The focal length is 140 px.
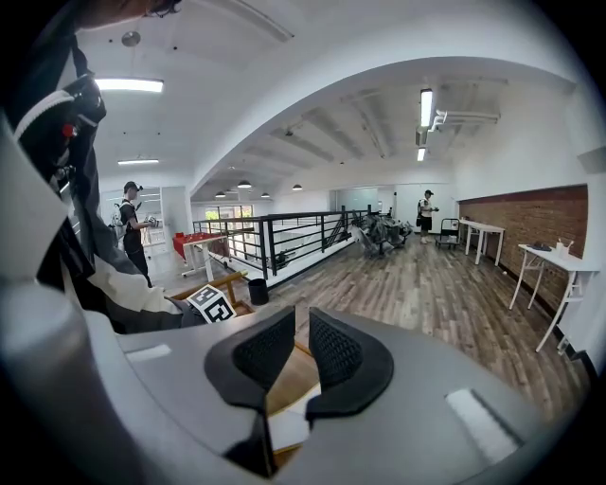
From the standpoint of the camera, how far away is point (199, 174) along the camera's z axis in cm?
344.3

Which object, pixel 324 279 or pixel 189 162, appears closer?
pixel 324 279

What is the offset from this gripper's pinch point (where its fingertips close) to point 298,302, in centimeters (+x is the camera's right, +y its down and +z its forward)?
(-4.9, 72.4, 149.1)

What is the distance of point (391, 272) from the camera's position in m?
2.151

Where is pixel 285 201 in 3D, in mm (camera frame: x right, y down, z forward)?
(-728, -1441, 5665)

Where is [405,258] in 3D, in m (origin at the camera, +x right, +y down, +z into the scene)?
(2.205, 0.460, 2.687)

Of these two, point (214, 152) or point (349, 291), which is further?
point (214, 152)

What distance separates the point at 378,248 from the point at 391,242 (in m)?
0.910

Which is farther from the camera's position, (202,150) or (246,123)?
(202,150)

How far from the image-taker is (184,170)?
3.994m

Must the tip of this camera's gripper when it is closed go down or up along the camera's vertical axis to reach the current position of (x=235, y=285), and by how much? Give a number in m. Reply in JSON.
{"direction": "down", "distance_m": 0.696}

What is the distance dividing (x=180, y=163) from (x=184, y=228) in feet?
7.830

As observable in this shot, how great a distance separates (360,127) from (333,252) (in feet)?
12.086

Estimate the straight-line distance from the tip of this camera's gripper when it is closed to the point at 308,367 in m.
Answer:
0.326

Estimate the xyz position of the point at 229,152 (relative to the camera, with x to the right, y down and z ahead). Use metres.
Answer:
(-1.264, -1.437, 2.087)

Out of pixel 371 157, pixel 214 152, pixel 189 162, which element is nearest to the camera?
pixel 214 152

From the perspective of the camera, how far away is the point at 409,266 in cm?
226.3

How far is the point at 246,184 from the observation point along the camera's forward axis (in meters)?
4.908

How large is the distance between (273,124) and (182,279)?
2.917 m

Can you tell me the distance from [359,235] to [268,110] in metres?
2.646

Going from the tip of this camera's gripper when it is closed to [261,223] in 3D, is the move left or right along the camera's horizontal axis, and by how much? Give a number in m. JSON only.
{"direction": "left", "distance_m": 0.548}

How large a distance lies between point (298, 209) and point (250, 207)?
191.1 cm

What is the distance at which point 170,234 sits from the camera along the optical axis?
4052 mm

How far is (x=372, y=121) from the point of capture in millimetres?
2995

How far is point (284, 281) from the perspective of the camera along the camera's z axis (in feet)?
6.854

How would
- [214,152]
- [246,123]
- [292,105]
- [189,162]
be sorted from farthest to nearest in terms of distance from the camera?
1. [189,162]
2. [214,152]
3. [246,123]
4. [292,105]

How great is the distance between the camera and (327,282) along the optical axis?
2.033m
